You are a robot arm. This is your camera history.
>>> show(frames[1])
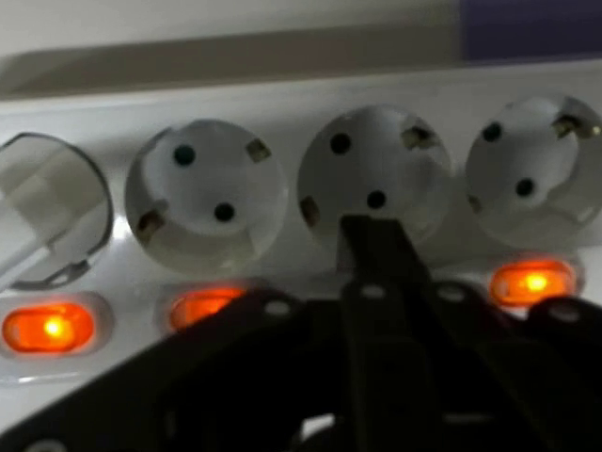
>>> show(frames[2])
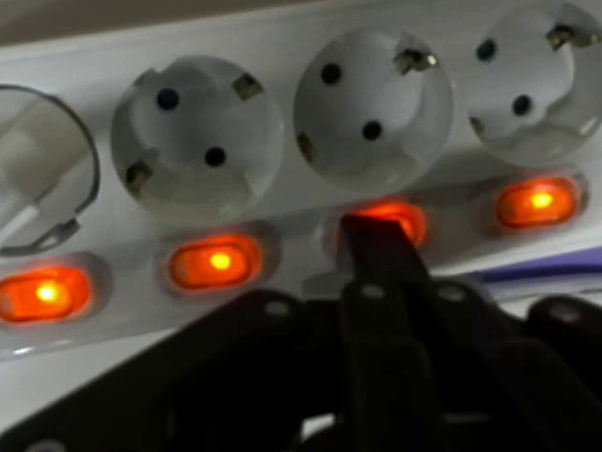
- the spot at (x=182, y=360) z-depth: 106 mm
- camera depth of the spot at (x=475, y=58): 181 mm
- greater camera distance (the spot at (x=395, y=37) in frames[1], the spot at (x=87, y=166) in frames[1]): The spot at (x=395, y=37) in frames[1]
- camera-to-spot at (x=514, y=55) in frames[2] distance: 183 mm
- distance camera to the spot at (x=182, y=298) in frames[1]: 174 mm
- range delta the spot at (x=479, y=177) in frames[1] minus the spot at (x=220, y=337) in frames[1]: 81 mm
